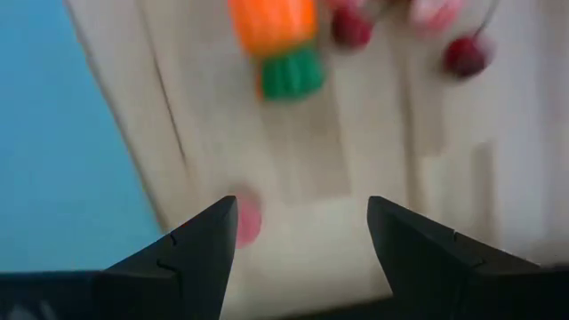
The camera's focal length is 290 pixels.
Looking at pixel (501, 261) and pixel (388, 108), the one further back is pixel (388, 108).
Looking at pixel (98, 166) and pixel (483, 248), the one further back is pixel (98, 166).
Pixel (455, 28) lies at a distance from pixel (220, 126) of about 14 centimeters.
